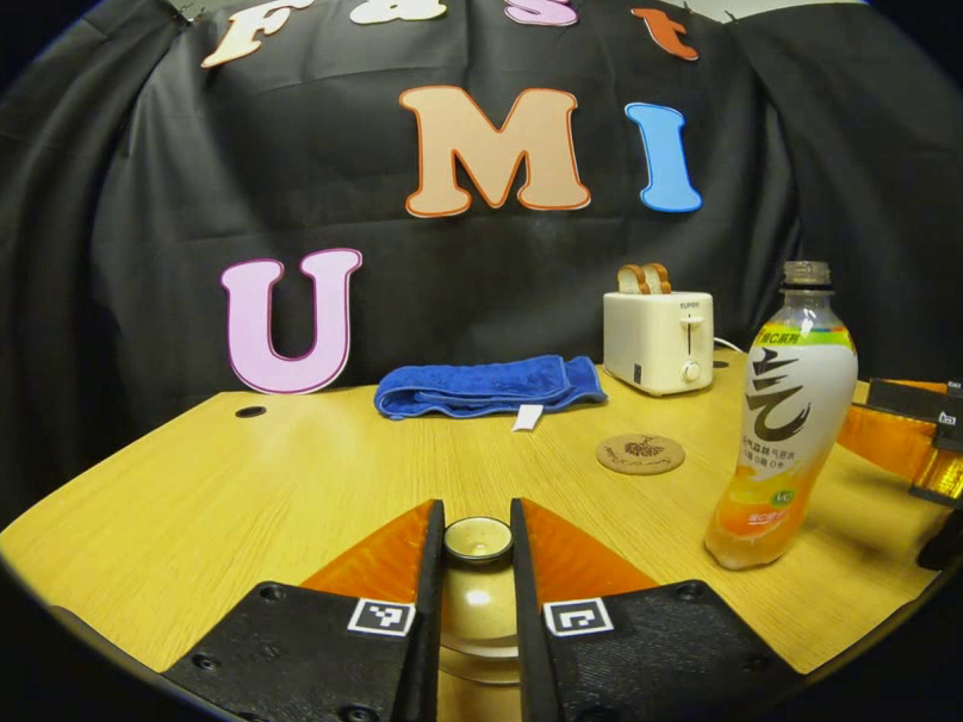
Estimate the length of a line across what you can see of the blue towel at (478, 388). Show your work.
Real size: about 37.9 cm
Endpoints: (374, 397), (597, 379)
Size in pixels = sqrt((597 - 374)^2 + (397 - 379)^2) = 224 px
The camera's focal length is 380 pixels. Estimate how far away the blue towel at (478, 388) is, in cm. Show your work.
Distance from the camera = focal length * real size / size in pixels = 380 * 37.9 / 224 = 64.3 cm
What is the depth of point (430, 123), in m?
0.691
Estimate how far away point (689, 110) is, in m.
0.785
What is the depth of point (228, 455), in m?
0.391
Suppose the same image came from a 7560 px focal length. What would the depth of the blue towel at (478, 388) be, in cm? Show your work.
Distance from the camera = focal length * real size / size in pixels = 7560 * 37.9 / 224 = 1279.1 cm
